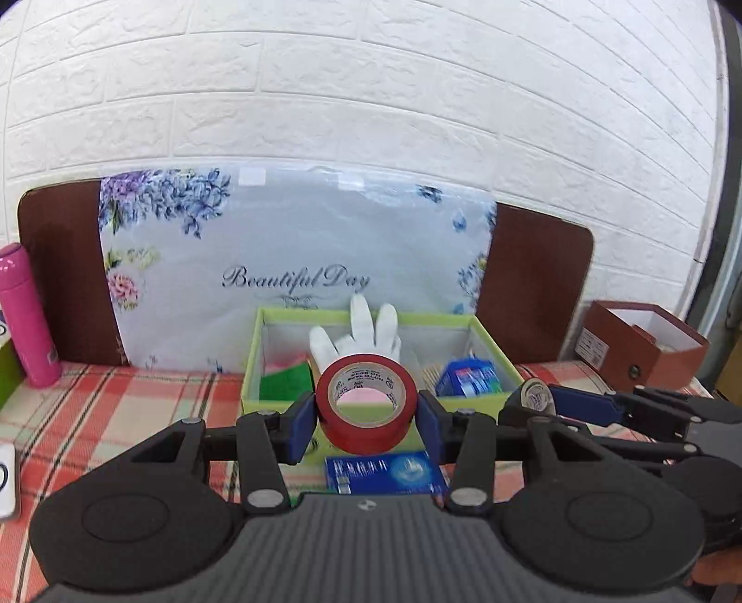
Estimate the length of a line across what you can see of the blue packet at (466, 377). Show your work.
Actual span ≈ 6.3 cm
Opposite edges: (436, 383), (495, 372)
Span in pixels = √((495 - 436)² + (383 - 372)²) = 60 px
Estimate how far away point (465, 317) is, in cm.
44.5
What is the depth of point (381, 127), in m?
0.35
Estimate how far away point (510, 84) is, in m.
0.34
